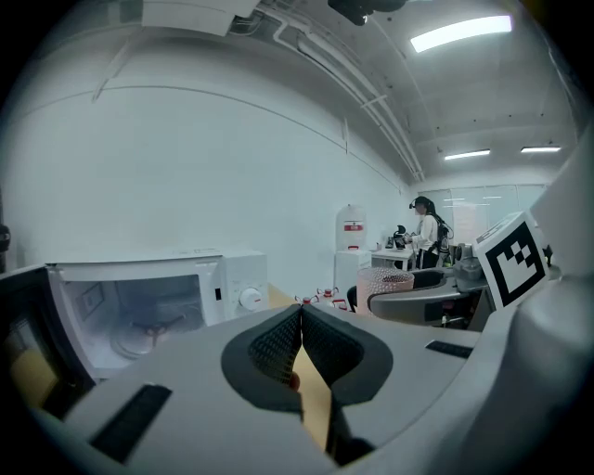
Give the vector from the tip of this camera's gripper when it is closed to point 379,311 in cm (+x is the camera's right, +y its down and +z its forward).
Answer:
(7.3, 2.1, 0.9)

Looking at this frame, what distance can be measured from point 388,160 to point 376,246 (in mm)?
2217

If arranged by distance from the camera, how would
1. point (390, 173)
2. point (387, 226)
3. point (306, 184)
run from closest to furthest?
point (306, 184)
point (387, 226)
point (390, 173)

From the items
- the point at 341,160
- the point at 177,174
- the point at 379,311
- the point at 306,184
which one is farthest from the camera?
the point at 341,160

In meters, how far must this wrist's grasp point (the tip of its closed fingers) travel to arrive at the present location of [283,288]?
1.055

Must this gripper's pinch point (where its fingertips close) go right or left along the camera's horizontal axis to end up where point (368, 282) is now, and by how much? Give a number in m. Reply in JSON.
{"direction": "right", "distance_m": 0.073}

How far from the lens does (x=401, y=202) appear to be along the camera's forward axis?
10.396 ft

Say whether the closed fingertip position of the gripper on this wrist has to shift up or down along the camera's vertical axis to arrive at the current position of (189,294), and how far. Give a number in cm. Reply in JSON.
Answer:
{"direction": "down", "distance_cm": 14.2}

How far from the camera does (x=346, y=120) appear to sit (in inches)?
65.14

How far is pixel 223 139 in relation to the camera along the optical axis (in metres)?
0.777

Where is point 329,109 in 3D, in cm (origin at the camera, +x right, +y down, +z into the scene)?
(40.3, -166.4, 144.0)

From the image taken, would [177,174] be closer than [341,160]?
Yes

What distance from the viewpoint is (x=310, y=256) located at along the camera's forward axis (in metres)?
1.261

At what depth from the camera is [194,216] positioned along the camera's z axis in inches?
28.14

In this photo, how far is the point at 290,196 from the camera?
1.119 meters

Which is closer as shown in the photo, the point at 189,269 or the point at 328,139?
the point at 189,269

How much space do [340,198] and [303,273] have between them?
36.26 inches

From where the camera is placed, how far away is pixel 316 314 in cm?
8.7

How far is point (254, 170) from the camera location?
0.931 metres

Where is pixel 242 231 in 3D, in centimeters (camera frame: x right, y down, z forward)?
(-36.9, -3.6, 89.7)

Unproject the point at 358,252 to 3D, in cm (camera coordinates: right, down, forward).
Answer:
(59.2, 15.6, 130.4)

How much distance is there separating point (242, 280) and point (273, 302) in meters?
0.373

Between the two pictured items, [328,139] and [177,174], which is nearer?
[177,174]

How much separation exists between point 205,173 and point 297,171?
0.730 m

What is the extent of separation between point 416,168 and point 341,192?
3.254 metres

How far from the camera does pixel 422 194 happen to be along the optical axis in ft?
12.031

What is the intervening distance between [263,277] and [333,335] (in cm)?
20.6
